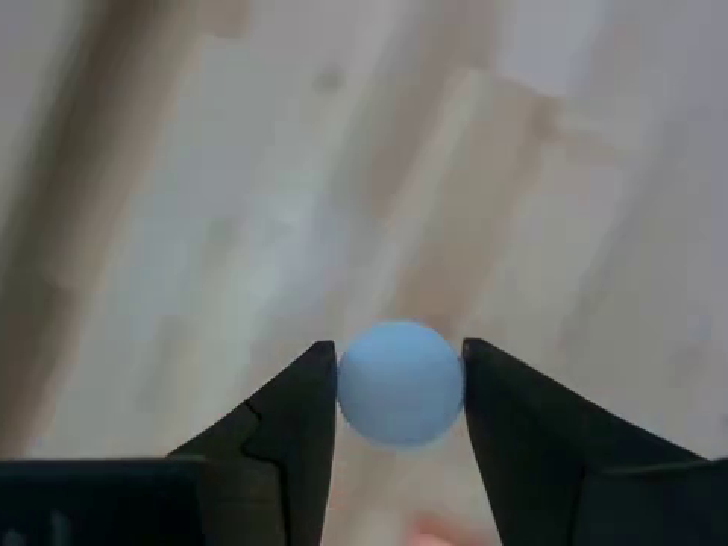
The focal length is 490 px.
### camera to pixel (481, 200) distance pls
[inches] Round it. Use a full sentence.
The camera sees pixel (481, 200) at a depth of 9 in.

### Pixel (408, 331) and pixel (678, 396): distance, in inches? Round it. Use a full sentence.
The actual distance between pixel (408, 331) and pixel (678, 396) is close to 7 in.

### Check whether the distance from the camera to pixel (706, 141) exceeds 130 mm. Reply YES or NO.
YES.

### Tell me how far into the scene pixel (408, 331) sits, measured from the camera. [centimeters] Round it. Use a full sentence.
In camera coordinates, pixel (408, 331) has a depth of 10 cm.

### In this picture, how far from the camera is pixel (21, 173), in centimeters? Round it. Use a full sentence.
The depth of pixel (21, 173) is 21 cm.

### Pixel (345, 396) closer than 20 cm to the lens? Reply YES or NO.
YES.

